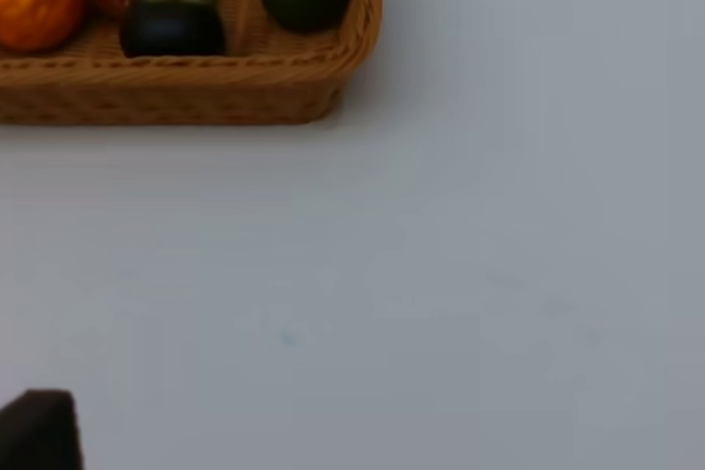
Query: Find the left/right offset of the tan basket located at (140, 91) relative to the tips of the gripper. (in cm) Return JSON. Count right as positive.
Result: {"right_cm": -13}
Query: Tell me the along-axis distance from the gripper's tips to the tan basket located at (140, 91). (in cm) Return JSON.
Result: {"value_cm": 41}
